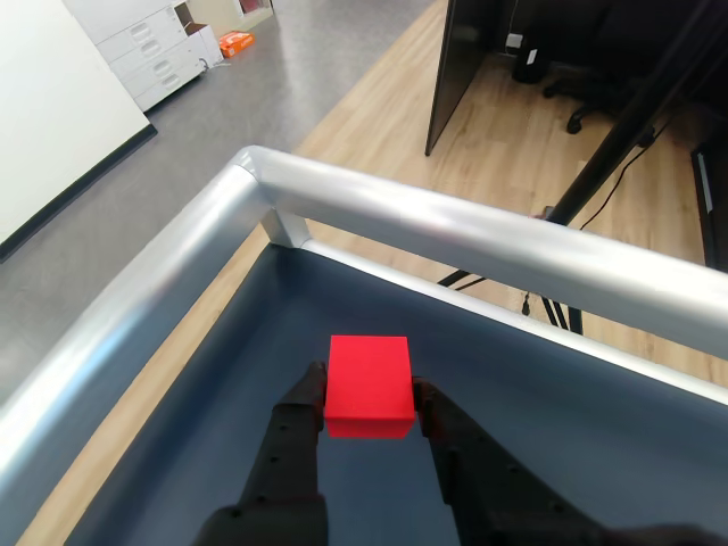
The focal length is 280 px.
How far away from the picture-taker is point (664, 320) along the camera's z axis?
15.9 cm

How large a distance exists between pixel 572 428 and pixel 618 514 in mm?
58

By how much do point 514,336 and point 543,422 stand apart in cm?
6.6

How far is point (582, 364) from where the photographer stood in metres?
0.229

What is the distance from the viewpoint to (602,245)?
164 mm

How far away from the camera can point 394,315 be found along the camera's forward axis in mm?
253

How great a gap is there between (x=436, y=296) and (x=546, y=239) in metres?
0.107

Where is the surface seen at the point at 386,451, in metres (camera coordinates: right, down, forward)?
(0.023, 0.136, 0.213)

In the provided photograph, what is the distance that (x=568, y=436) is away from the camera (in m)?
0.210

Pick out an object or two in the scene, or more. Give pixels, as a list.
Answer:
- silver rail (455, 234)
- red cube (369, 383)

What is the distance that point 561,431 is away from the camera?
212 mm

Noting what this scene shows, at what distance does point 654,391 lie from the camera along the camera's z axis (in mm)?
218

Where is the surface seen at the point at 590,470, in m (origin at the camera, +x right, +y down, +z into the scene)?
(0.171, 0.144, 0.201)

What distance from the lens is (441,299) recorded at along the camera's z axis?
0.845ft

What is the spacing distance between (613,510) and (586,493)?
20 millimetres
